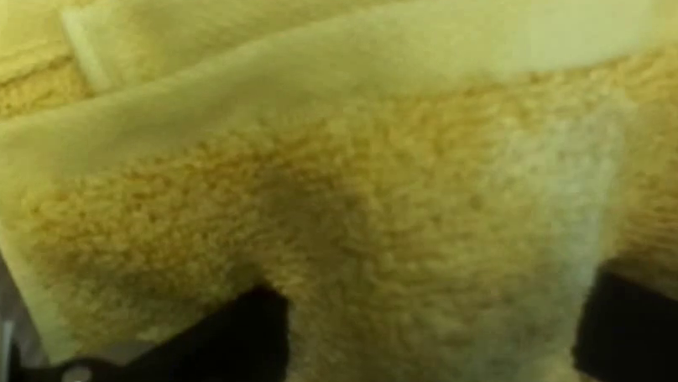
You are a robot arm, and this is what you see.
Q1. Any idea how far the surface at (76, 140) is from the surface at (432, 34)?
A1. Measured in 3D, the distance from the surface at (76, 140) to the surface at (432, 34) is 2.8 in.

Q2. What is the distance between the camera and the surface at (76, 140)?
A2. The range from the camera to the surface at (76, 140) is 4.7 in.

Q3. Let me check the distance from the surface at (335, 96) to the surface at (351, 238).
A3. The distance from the surface at (335, 96) to the surface at (351, 238) is 1.2 in.

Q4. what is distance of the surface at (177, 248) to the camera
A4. Measured from the camera, the surface at (177, 248) is 5.0 in away.

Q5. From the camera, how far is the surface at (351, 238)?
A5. In camera coordinates, the surface at (351, 238) has a depth of 5.1 in.

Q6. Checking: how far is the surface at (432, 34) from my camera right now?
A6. The photo places the surface at (432, 34) at a depth of 4.6 in.

